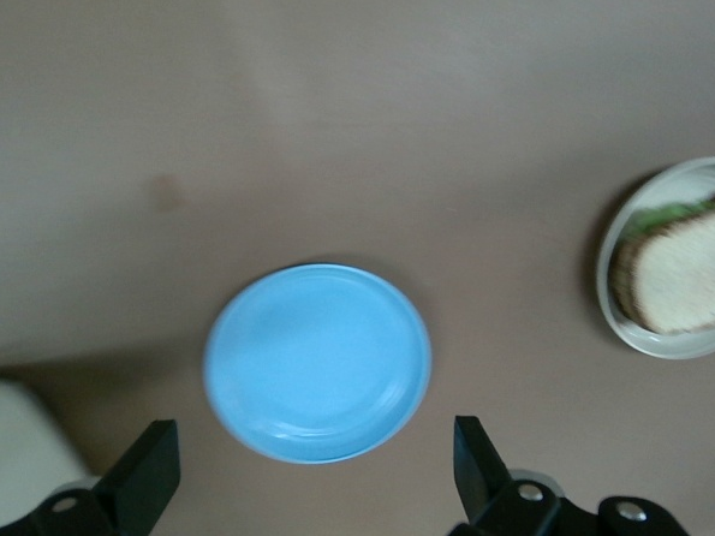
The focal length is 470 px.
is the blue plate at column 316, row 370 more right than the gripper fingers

no

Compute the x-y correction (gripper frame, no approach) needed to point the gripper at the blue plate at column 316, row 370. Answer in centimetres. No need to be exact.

left: 2 cm, then down: 7 cm

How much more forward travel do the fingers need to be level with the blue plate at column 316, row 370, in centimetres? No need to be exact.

~27 cm

